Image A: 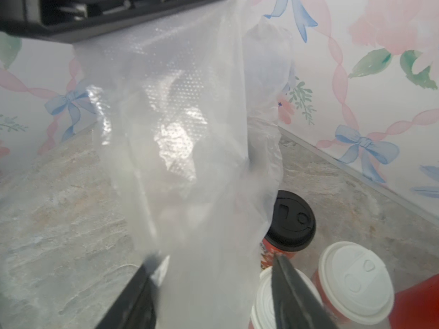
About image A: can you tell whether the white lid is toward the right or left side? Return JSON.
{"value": "right"}
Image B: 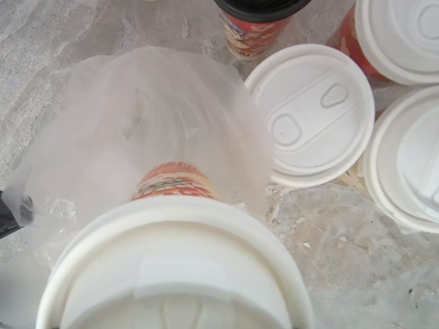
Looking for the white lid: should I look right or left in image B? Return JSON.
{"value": "right"}
